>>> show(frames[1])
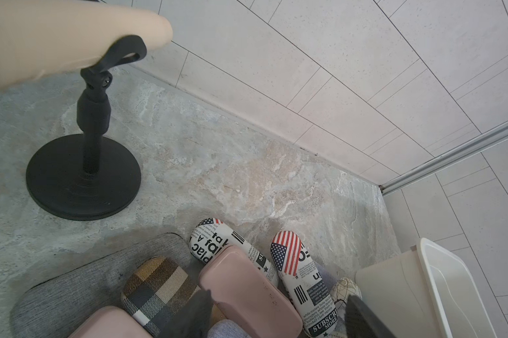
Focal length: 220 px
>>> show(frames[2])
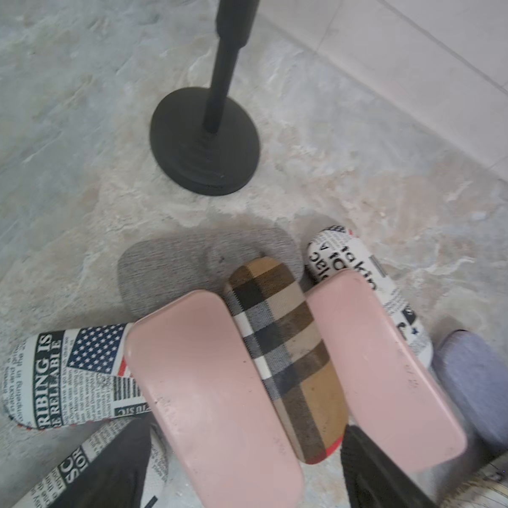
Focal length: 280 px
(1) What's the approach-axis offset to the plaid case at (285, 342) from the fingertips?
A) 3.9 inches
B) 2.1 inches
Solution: A) 3.9 inches
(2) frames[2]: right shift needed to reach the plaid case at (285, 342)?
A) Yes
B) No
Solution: A) Yes
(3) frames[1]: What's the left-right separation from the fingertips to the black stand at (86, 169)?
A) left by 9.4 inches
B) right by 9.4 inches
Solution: A) left by 9.4 inches
